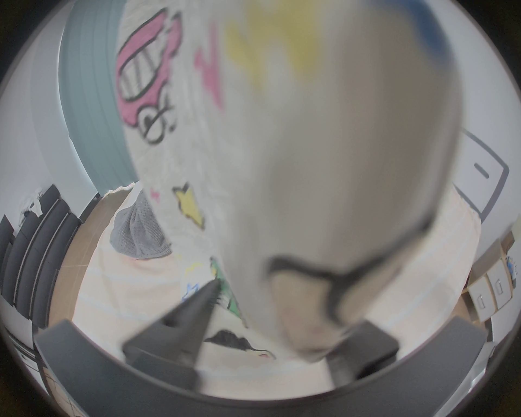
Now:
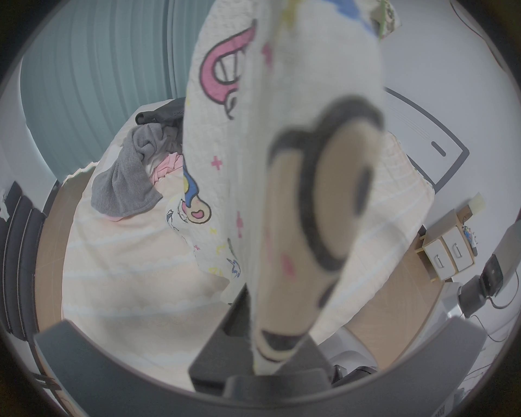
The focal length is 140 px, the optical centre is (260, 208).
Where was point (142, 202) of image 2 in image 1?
[158, 248]
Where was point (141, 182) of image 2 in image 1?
[158, 228]
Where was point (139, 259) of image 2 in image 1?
[148, 308]
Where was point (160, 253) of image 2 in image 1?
[169, 308]
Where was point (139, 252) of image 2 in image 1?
[149, 301]
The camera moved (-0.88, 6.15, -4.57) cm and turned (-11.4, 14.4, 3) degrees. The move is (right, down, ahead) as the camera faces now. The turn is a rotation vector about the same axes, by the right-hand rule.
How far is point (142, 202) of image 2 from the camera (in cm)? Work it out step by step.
Match in image 1: (158, 248)
Lens distortion: too large to triangulate
Depth by eye ≈ 23.8 cm
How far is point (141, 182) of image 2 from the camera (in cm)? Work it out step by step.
Match in image 1: (158, 228)
Lens distortion: too large to triangulate
Depth by eye ≈ 23.3 cm
